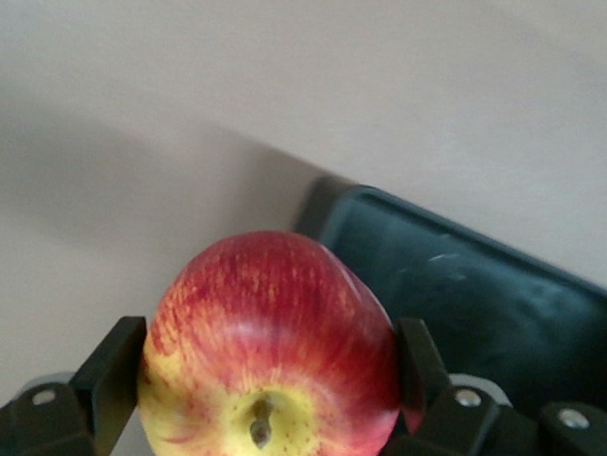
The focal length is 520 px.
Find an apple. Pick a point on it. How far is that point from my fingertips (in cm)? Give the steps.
Where the fingertips would meet: pixel (271, 355), depth ≈ 16.4 cm
Apple: pixel (268, 373), depth ≈ 12.7 cm
Ahead = object depth - fingertip depth = 12.7 - 16.4 = -3.7 cm
Right of the fingertips ≈ 0.2 cm
Down from the fingertips ≈ -1.0 cm
Straight-line distance = sqrt(ahead^2 + right^2 + down^2) = sqrt((-3.7)^2 + 0.2^2 + (-1.0)^2) = 3.8 cm
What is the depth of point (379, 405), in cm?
13.3
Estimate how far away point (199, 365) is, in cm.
12.7
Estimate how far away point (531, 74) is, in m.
0.366
